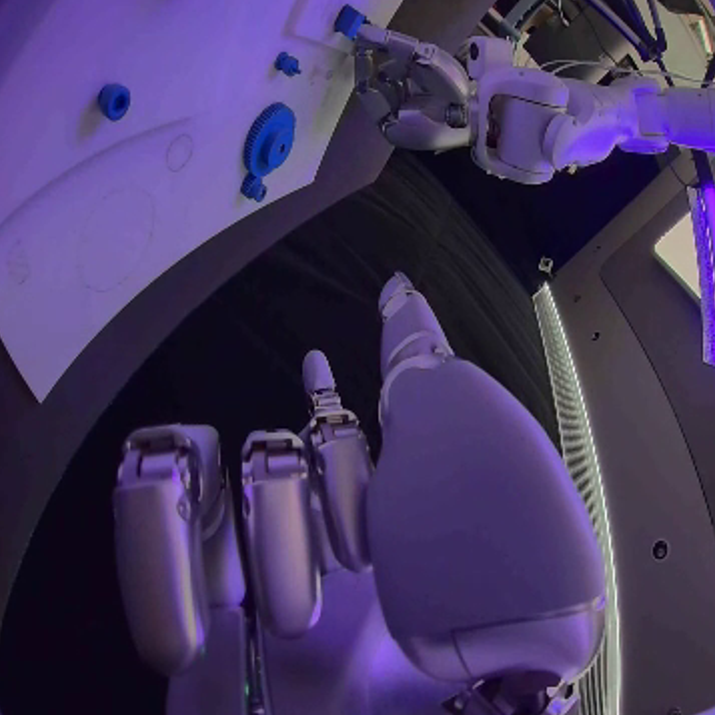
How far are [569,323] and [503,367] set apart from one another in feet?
3.613

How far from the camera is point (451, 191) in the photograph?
2504 mm

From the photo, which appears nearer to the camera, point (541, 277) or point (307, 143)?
point (307, 143)

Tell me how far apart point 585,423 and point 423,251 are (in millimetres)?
1238

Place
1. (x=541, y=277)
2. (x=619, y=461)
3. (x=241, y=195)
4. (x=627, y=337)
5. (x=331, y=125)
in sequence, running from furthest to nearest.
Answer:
1. (x=541, y=277)
2. (x=627, y=337)
3. (x=619, y=461)
4. (x=331, y=125)
5. (x=241, y=195)

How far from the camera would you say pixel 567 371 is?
1525 millimetres

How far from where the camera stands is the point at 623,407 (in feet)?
3.239

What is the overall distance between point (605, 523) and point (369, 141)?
1.430 metres

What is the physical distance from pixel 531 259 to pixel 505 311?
3.855ft

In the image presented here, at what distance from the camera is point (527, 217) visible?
228.9cm

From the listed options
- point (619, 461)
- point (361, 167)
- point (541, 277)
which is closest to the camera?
point (361, 167)

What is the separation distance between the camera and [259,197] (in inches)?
9.72

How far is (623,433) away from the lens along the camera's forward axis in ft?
3.011

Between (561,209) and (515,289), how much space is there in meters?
0.901

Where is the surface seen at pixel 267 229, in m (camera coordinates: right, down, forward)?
(-0.128, -0.146, 0.361)

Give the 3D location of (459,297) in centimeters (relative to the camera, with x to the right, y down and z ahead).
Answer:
(54.4, -27.1, 138.2)

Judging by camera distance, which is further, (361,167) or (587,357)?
(587,357)

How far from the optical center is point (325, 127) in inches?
11.93

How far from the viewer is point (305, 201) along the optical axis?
0.422m

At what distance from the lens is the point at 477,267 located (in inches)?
72.82

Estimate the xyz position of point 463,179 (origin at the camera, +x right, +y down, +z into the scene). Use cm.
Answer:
(102.0, -148.3, 241.3)

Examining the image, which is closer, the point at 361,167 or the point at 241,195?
the point at 241,195

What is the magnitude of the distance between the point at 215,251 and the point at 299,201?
174mm
